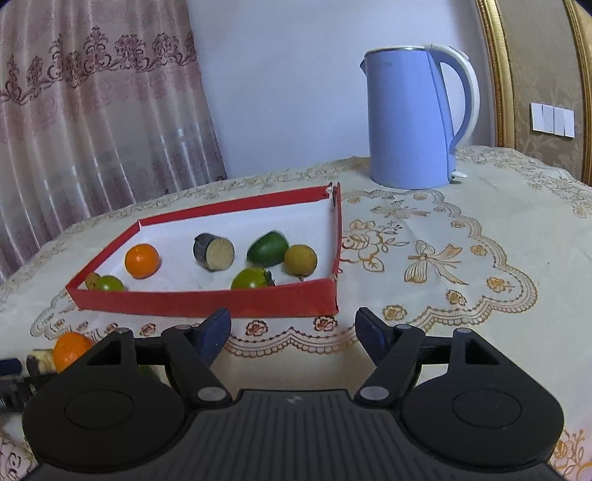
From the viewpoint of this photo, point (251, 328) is 202 millimetres away.
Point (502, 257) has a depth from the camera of 207 millimetres.
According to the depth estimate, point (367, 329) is 113 millimetres from the camera.
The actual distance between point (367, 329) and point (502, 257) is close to 191 millimetres.
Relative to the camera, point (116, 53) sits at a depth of 720 millimetres.
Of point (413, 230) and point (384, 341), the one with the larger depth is point (413, 230).
